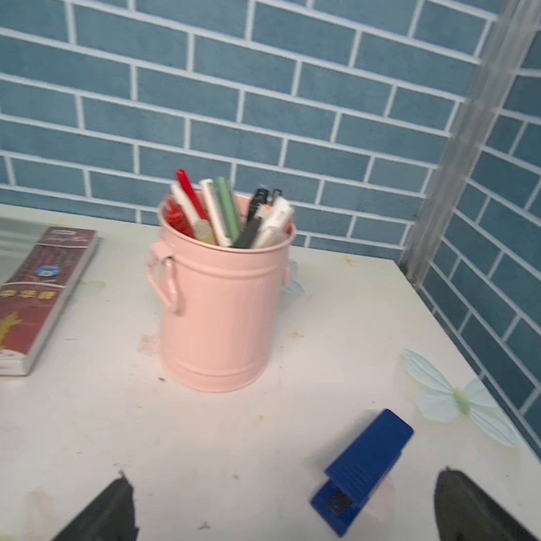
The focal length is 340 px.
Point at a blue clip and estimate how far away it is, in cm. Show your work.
Position in the image: (365, 467)
Edge pixels: (322, 518), (396, 415)
Apparent span = √((396 − 322)² + (518 − 415)²) = 127 px
Actual span ≈ 8.3 cm
Depth = focal length × actual span ÷ apparent span = 340 × 8.3 ÷ 127 = 22.2 cm
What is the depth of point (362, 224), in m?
0.519
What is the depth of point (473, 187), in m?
0.486
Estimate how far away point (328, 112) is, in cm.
43.9
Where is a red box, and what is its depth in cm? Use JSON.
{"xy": [23, 304], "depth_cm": 27.6}
